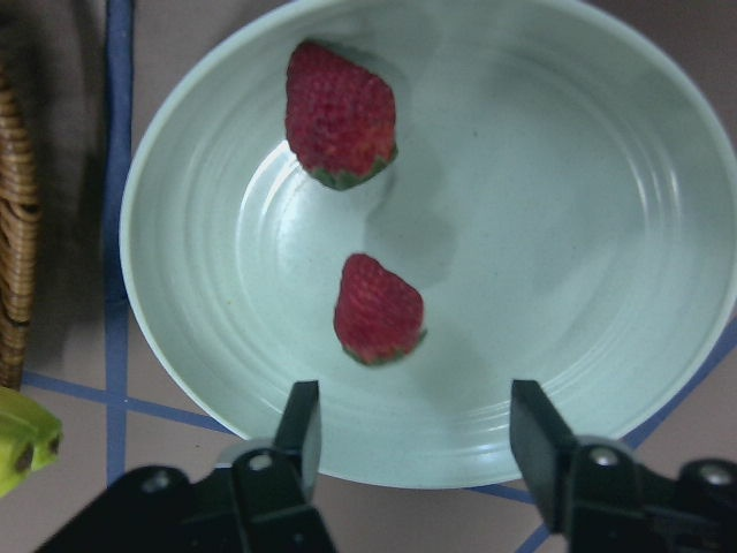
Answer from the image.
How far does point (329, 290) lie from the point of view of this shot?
200 millimetres
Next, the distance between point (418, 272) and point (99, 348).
149 millimetres
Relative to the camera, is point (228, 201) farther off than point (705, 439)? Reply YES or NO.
NO
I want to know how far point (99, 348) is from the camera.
238 millimetres
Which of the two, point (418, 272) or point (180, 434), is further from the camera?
point (180, 434)
